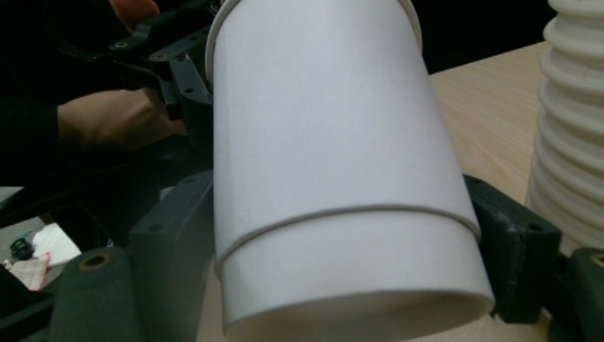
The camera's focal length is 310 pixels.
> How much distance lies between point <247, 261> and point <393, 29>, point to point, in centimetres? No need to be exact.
6cm.
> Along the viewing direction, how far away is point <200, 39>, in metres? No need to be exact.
0.16m.
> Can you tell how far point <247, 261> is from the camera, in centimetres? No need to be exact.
5cm.
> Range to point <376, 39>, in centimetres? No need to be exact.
7cm.
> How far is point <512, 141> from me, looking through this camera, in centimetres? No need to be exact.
29cm.
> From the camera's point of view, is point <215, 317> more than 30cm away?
No.
